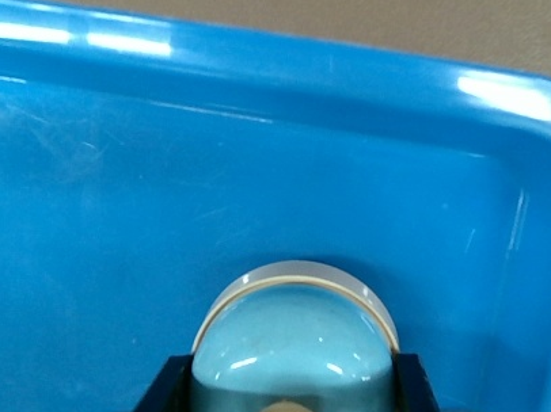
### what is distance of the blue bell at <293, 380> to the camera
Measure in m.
0.131

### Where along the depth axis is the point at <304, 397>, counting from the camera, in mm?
130

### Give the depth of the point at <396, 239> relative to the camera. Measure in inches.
6.6

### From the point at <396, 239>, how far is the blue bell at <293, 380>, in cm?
6.1

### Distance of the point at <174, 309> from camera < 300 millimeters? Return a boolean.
True

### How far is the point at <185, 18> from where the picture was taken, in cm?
17.3

